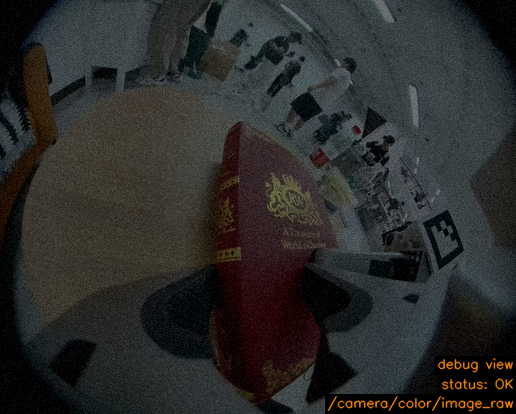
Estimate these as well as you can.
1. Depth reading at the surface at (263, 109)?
198.9 centimetres.
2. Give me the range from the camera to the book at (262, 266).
7.6 centimetres.
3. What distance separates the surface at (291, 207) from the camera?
11.5 centimetres.
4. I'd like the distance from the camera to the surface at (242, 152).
10.5 centimetres.
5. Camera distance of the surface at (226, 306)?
6.5 centimetres.
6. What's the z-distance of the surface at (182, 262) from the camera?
11.0 centimetres.
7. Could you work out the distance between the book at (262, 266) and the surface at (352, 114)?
644.3 centimetres.
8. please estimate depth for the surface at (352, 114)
362.7 centimetres.
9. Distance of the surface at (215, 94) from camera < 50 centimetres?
No.
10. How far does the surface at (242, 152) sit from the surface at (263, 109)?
258.1 centimetres.
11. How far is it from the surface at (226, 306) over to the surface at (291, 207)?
9.4 centimetres.
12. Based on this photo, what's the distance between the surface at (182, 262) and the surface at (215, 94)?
193.8 centimetres.
